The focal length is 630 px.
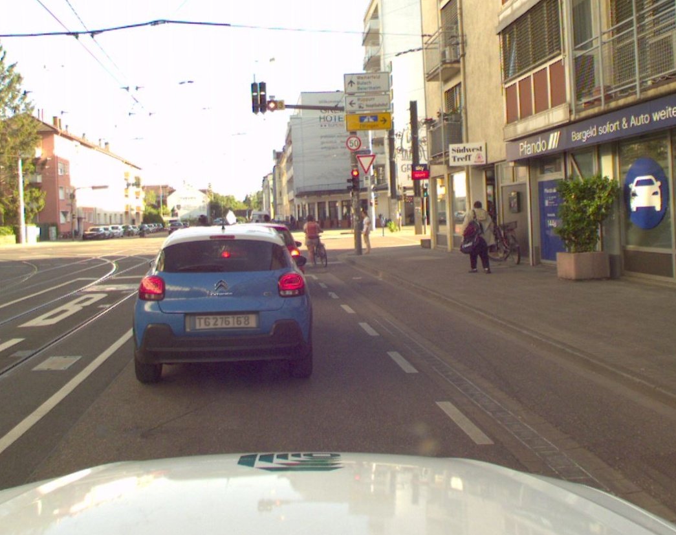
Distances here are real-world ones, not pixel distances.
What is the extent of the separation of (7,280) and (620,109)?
15.9 metres

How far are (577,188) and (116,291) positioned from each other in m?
9.54

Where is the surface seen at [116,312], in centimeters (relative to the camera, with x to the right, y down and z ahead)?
(-380, 74, 1042)

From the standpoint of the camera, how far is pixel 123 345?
766 cm

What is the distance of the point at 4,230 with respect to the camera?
56.5 metres

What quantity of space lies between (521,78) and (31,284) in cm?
1291

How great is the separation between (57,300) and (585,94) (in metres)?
10.9

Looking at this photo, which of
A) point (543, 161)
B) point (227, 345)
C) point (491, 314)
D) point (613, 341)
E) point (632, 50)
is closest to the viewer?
point (227, 345)

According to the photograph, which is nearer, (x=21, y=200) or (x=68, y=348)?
(x=68, y=348)

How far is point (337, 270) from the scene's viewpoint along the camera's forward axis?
61.3ft

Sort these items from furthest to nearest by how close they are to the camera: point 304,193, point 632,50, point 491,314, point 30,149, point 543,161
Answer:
point 304,193, point 30,149, point 543,161, point 632,50, point 491,314

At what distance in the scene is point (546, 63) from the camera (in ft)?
41.7

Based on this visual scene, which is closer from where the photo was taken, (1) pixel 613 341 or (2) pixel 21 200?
(1) pixel 613 341

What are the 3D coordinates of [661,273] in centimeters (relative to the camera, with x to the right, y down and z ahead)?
(521, 6, 1085)

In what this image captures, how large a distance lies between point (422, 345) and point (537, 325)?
146cm

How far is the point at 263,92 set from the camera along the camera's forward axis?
22522 millimetres

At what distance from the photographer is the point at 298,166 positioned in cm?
7340

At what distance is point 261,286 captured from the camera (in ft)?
18.9

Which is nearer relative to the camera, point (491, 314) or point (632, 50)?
point (491, 314)

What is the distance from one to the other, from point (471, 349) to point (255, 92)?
57.4 ft

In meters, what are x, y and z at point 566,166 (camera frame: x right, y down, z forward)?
(4.75, -2.15, 13.65)

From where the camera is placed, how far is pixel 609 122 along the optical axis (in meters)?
10.9

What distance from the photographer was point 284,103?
22880mm
